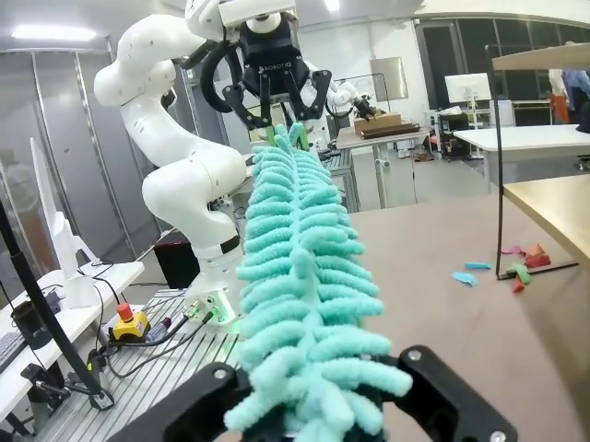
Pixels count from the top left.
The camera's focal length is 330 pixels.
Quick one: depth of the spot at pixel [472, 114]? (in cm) It's roughly 472.4 cm from the lens.
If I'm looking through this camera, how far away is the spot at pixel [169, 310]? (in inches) It's about 34.9 in away.
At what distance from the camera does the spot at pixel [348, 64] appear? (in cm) I'd say 554.6 cm.
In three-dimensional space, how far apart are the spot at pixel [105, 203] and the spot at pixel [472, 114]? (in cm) Roughly 553.0 cm.
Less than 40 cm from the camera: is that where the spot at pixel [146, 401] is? No
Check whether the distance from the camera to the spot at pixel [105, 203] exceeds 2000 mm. Yes
